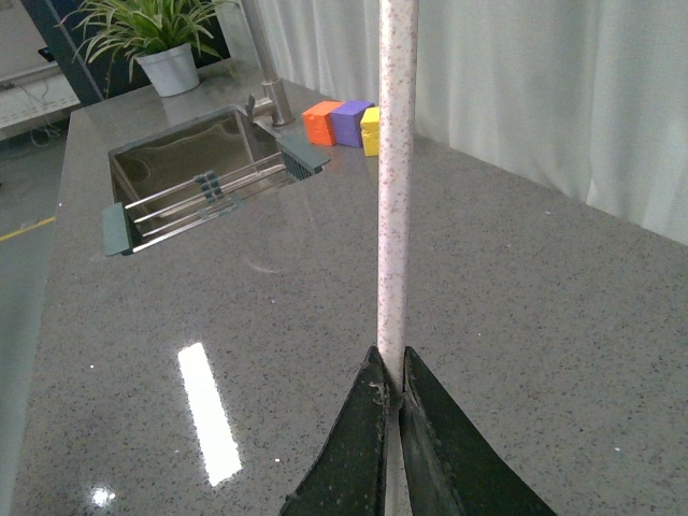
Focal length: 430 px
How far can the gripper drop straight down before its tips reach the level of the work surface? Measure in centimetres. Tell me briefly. I'd estimate 23.1 cm.
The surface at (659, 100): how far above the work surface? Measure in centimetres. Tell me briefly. It's 12.5 cm up.
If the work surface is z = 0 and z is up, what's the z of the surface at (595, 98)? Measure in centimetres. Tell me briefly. It's 11.7 cm up.
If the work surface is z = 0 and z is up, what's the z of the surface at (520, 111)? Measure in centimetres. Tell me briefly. It's 8.3 cm up.
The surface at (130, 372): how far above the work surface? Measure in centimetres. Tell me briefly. It's 0.0 cm up.
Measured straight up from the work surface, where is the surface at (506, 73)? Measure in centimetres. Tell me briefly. Its height is 12.6 cm.
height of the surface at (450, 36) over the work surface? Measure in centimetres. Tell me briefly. Its height is 16.4 cm.
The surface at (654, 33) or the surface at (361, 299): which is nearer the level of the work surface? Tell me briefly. The surface at (361, 299) is lower.
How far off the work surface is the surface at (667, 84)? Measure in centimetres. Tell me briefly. Its height is 14.1 cm.
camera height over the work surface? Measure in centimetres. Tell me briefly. The camera is at 31.1 cm.
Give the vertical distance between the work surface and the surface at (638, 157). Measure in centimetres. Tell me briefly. Its height is 6.3 cm.
